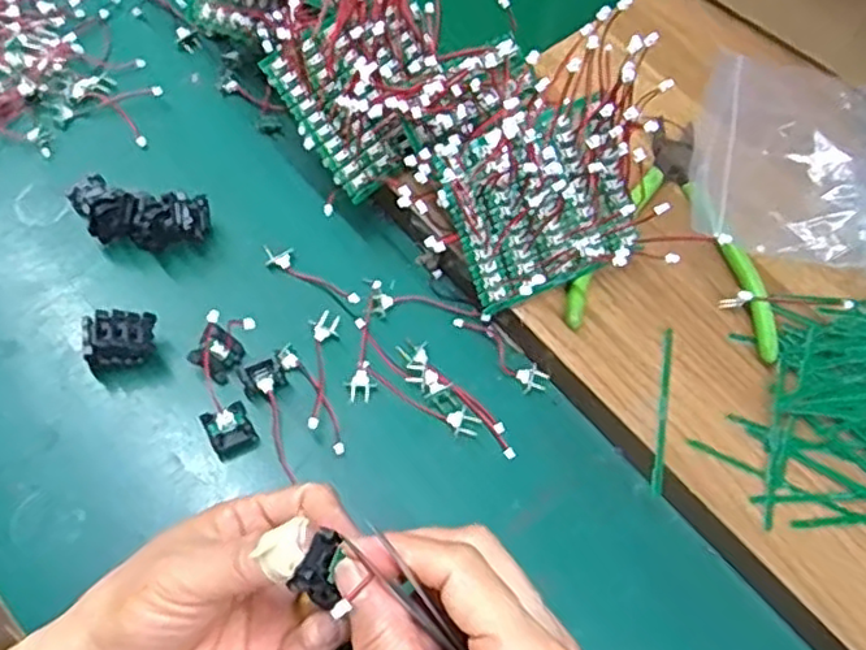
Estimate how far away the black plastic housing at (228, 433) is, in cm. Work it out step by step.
Edges: (206, 412), (228, 460)
True size across the line of sight ≈ 2.5 cm
Apparent size = sqrt((228 - 206)^2 + (460 - 412)^2) = 53 px
Focal length ≈ 780 px
Depth = focal length * true size / apparent size = 780 * 2.5 / 53 = 36.8 cm
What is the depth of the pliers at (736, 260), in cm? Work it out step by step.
Edges: (660, 119), (772, 364)
True size across the line of sight ≈ 14.1 cm
Apparent size = sqrt((772 - 660)^2 + (364 - 119)^2) = 269 px
Depth = focal length * true size / apparent size = 780 * 14.1 / 269 = 40.9 cm
